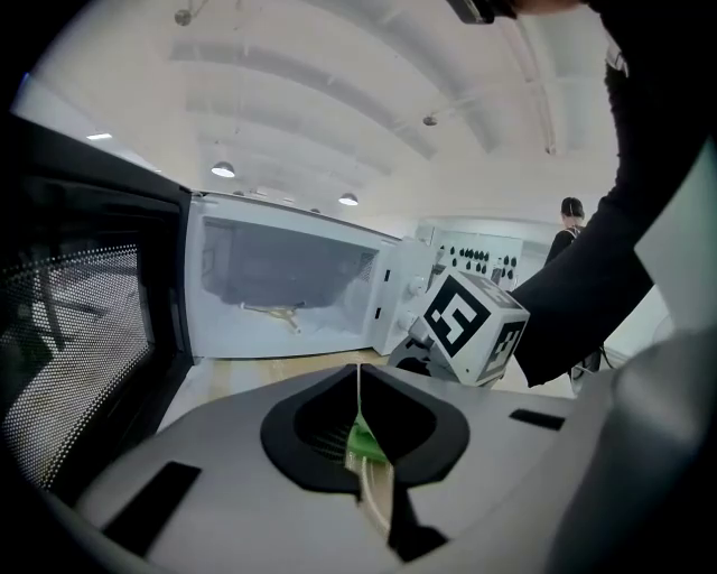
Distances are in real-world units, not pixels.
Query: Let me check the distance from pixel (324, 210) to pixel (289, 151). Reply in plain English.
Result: The actual distance between pixel (324, 210) and pixel (289, 151) is close to 2.648m.
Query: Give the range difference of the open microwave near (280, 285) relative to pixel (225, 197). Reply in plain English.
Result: Relative to pixel (225, 197), the open microwave near (280, 285) is further back by 0.263m.
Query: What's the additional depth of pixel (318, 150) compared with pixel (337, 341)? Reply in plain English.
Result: From the camera, pixel (318, 150) is more distant than pixel (337, 341) by 3.350m.
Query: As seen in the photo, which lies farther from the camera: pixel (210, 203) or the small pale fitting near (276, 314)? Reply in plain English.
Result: Between the small pale fitting near (276, 314) and pixel (210, 203), the one that lies farther from the camera is the small pale fitting near (276, 314).
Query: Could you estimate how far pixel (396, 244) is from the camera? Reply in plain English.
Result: The camera sees pixel (396, 244) at a depth of 0.320m.
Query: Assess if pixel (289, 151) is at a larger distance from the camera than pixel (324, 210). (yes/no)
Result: no
